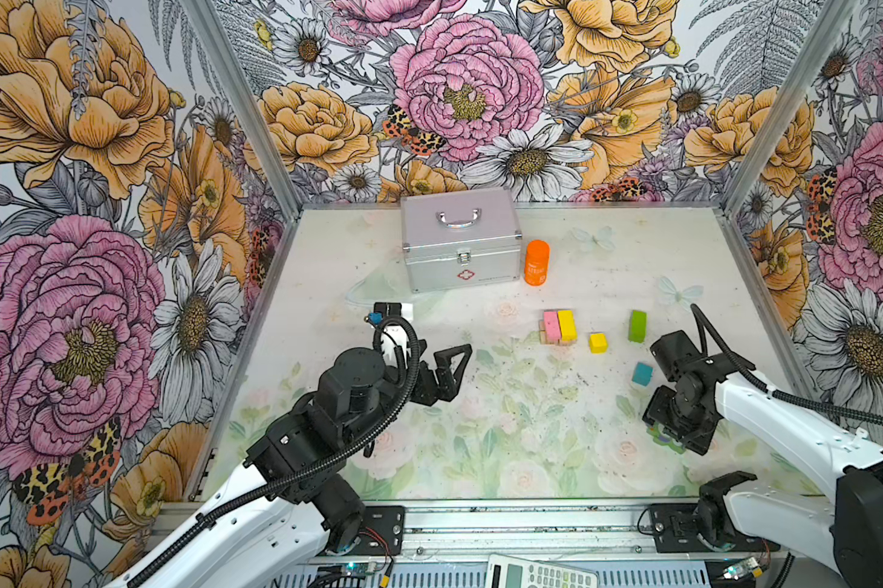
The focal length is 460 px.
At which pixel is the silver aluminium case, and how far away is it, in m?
(458, 239), 0.980 m
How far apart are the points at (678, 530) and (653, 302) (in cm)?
46.1
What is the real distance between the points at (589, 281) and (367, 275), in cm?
53.0
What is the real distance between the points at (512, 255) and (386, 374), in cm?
45.8
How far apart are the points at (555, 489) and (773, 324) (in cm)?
64.1
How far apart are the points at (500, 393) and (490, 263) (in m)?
0.272
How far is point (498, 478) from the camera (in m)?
0.810
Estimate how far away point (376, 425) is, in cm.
57.5
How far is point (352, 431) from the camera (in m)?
0.546
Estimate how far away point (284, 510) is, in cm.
49.2
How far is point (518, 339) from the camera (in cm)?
98.4
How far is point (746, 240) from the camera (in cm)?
122.5
